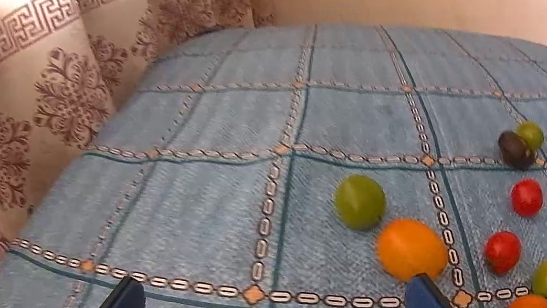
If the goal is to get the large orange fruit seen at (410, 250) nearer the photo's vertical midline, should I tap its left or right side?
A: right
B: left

A

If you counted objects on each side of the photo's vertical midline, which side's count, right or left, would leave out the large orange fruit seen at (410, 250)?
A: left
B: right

A

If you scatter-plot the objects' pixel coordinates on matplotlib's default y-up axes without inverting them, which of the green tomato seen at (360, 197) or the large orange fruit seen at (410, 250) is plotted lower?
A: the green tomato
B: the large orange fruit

A

